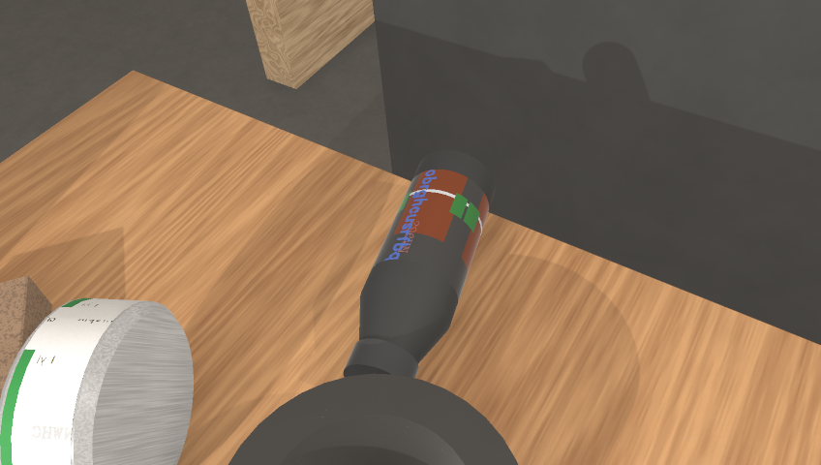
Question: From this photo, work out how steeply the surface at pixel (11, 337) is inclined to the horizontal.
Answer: Approximately 0°.

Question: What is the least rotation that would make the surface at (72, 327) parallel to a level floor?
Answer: Approximately 16°.

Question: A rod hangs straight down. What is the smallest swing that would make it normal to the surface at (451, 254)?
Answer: Approximately 45°.

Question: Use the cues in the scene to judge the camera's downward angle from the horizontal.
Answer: Approximately 49°.

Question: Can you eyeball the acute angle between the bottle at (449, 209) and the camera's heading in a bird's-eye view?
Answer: Approximately 22°.

